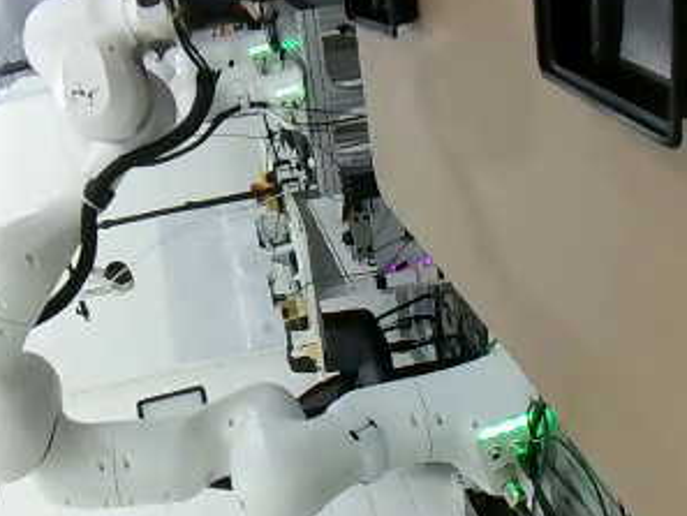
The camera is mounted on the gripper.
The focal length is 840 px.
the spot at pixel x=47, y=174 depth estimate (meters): 4.3
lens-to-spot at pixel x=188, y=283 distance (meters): 2.9
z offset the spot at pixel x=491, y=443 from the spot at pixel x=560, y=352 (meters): 0.4
